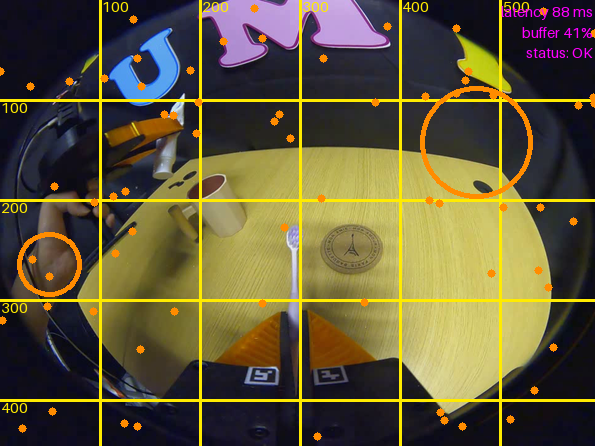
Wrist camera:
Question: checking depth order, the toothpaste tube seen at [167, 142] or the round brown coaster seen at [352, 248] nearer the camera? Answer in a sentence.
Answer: The toothpaste tube is closest.

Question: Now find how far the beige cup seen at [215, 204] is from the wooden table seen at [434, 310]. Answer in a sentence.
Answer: It's about 362 millimetres.

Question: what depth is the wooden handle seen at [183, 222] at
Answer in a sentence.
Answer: That's 306 millimetres.

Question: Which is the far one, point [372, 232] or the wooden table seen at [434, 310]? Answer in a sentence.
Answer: Point [372, 232] is further away.

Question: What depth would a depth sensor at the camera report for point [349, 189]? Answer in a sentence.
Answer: Point [349, 189] sits about 381 millimetres away.

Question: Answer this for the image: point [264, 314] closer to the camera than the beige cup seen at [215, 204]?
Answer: yep

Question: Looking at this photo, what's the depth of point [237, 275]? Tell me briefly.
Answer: Around 284 millimetres.

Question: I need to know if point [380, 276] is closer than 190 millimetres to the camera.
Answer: nope

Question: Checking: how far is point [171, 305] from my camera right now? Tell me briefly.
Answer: 256 millimetres.

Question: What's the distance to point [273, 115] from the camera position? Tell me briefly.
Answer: About 448 millimetres.

